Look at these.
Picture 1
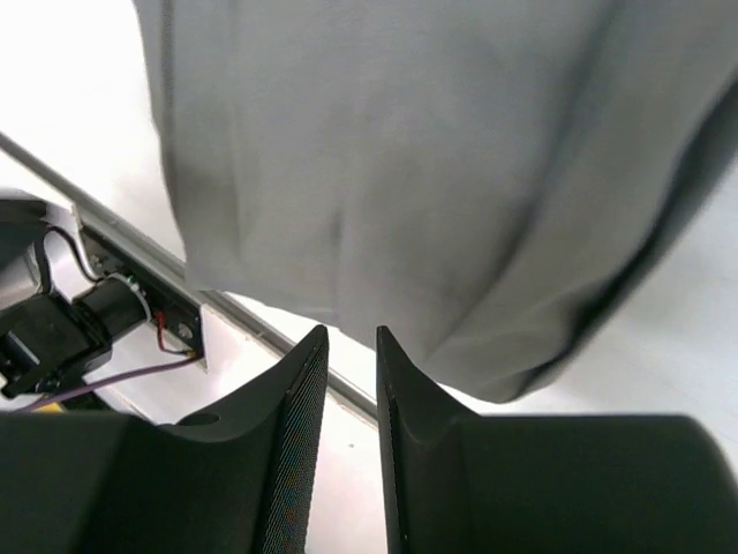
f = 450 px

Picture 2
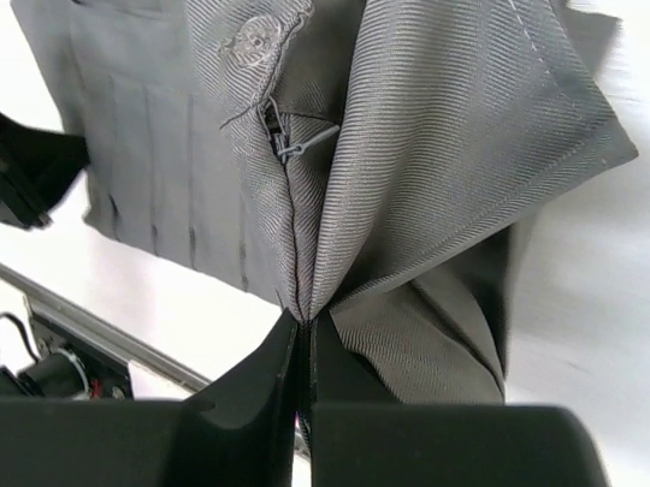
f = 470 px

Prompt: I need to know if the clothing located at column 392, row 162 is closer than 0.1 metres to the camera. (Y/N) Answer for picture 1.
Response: N

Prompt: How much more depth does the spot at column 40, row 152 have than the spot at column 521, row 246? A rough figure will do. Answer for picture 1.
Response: 0.27 metres

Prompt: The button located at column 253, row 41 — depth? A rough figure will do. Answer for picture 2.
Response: 0.13 metres

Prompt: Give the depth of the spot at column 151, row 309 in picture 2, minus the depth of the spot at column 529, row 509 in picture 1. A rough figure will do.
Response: 0.41 metres

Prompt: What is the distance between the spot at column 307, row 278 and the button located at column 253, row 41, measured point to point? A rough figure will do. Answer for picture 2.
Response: 0.07 metres

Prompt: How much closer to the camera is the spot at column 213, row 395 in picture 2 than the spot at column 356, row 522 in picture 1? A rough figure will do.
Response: 0.44 metres

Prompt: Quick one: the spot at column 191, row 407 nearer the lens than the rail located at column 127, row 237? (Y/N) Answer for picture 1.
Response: N

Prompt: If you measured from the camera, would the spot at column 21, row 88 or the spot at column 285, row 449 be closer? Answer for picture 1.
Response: The spot at column 285, row 449

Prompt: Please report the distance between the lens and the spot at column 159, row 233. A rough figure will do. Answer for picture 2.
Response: 0.38 metres

